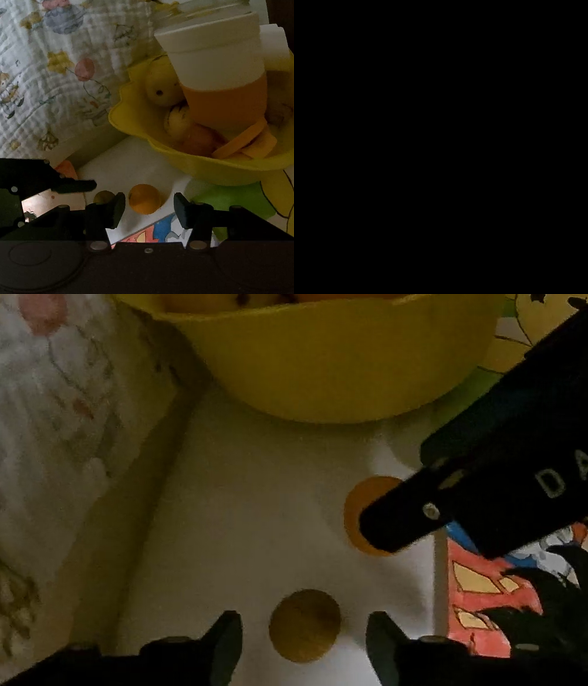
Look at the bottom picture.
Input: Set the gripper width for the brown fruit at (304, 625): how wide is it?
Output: 1.3 inches
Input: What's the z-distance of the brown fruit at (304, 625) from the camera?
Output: 6.8 inches
